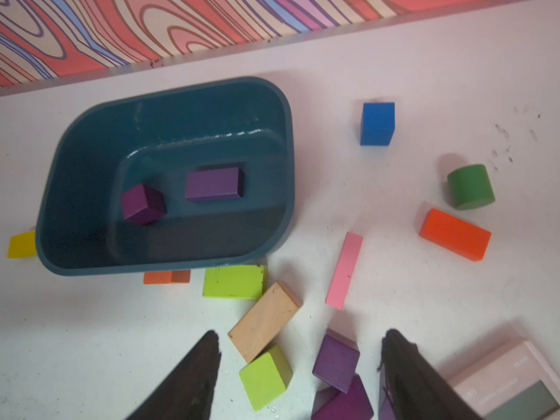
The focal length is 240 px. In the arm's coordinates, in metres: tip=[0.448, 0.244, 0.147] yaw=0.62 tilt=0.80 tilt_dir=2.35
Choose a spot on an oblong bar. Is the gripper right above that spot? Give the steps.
Oblong bar: pixel (214, 184)
Spot straight below the gripper: (324, 316)
Offset right in the image ~ -0.115 m
Offset up in the image ~ 0.124 m
Image right, in the arm's axes = (cos(yaw), sin(yaw)) = (cos(0.62), sin(0.62)) = (0.814, 0.581)
Image up, in the arm's axes = (-sin(yaw), cos(yaw)) = (-0.581, 0.814)
Move = offset right * image right + offset up * image up = -0.115 * (0.814, 0.581) + 0.124 * (-0.581, 0.814) = (-0.166, 0.034) m
Goal = tip + move = (0.448, 0.244) + (-0.166, 0.034) = (0.282, 0.278) m
Distance to move = sqrt((-0.166)**2 + 0.034**2) = 0.169 m
Lined up (within 0.02 m)? 0.169 >= 0.02, so no
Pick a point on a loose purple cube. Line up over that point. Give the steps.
Loose purple cube: pixel (335, 363)
Spot straight below the gripper: (324, 316)
Offset right in the image ~ 0.011 m
Offset up in the image ~ -0.030 m
Image right, in the arm's axes = (cos(yaw), sin(yaw)) = (cos(0.62), sin(0.62)) = (0.814, 0.581)
Image up, in the arm's axes = (-sin(yaw), cos(yaw)) = (-0.581, 0.814)
Move = offset right * image right + offset up * image up = 0.011 * (0.814, 0.581) + (-0.030) * (-0.581, 0.814) = (0.026, -0.018) m
Goal = tip + move = (0.448, 0.244) + (0.026, -0.018) = (0.474, 0.226) m
Distance to move = sqrt(0.026**2 + (-0.018)**2) = 0.032 m
Lined up before the move (within 0.02 m)? 0.032 >= 0.02, so no
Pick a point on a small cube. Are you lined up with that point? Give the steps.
Small cube: pixel (143, 203)
Spot straight below the gripper: (324, 316)
Offset right in the image ~ -0.186 m
Offset up in the image ~ 0.102 m
Image right, in the arm's axes = (cos(yaw), sin(yaw)) = (cos(0.62), sin(0.62)) = (0.814, 0.581)
Image up, in the arm's axes = (-sin(yaw), cos(yaw)) = (-0.581, 0.814)
Move = offset right * image right + offset up * image up = -0.186 * (0.814, 0.581) + 0.102 * (-0.581, 0.814) = (-0.211, -0.025) m
Goal = tip + move = (0.448, 0.244) + (-0.211, -0.025) = (0.237, 0.219) m
Distance to move = sqrt((-0.211)**2 + (-0.025)**2) = 0.212 m
Lined up (within 0.02 m)? 0.212 >= 0.02, so no
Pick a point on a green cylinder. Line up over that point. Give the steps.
Green cylinder: pixel (470, 187)
Spot straight below the gripper: (324, 316)
Offset right in the image ~ 0.131 m
Offset up in the image ~ 0.102 m
Image right, in the arm's axes = (cos(yaw), sin(yaw)) = (cos(0.62), sin(0.62)) = (0.814, 0.581)
Image up, in the arm's axes = (-sin(yaw), cos(yaw)) = (-0.581, 0.814)
Move = offset right * image right + offset up * image up = 0.131 * (0.814, 0.581) + 0.102 * (-0.581, 0.814) = (0.047, 0.159) m
Goal = tip + move = (0.448, 0.244) + (0.047, 0.159) = (0.495, 0.403) m
Distance to move = sqrt(0.047**2 + 0.159**2) = 0.166 m
Lined up before the move (within 0.02 m)? 0.166 >= 0.02, so no
